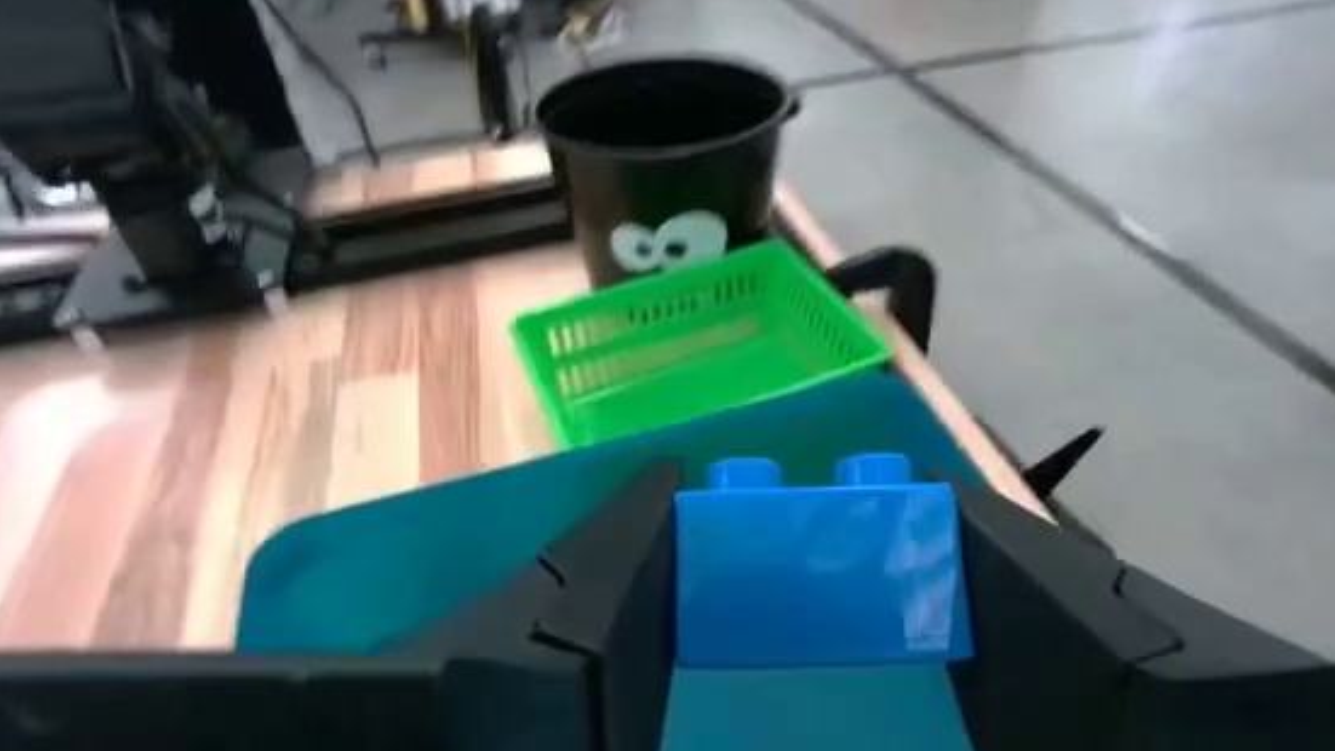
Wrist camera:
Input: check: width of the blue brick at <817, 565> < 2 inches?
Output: yes
